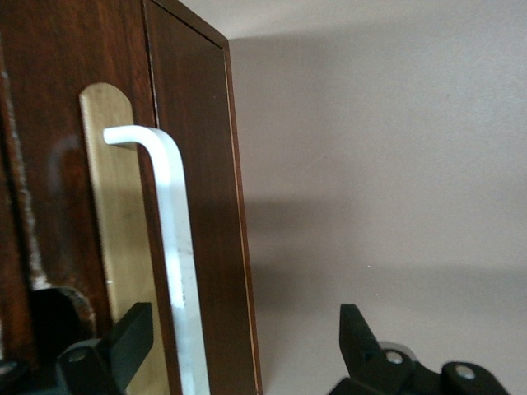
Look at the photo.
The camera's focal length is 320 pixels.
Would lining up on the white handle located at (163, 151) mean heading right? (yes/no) no
